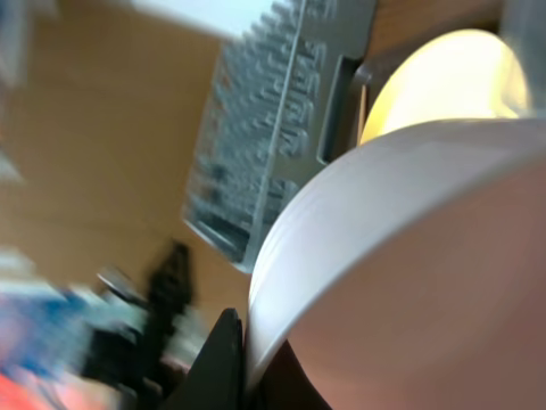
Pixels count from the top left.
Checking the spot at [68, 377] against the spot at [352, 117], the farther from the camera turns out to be the spot at [68, 377].
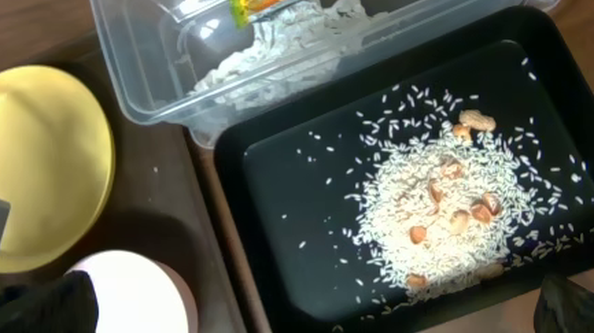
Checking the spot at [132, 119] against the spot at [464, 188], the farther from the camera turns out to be the spot at [464, 188].
